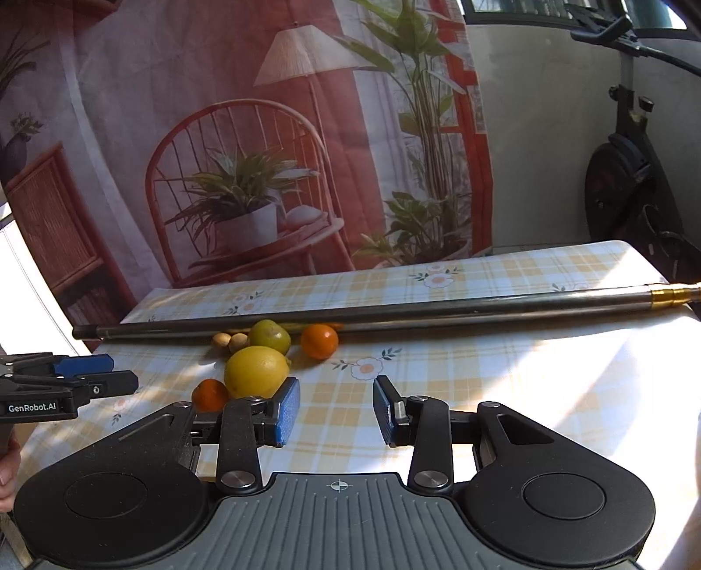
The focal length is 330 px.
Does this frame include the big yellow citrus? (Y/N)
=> Y
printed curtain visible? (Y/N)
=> Y
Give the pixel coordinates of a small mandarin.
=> (210,393)
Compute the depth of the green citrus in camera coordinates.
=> Approx. 33.3 cm
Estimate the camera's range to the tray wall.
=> No tray wall in view
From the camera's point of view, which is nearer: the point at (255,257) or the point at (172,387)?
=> The point at (172,387)
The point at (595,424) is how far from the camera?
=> Approx. 18.7 cm
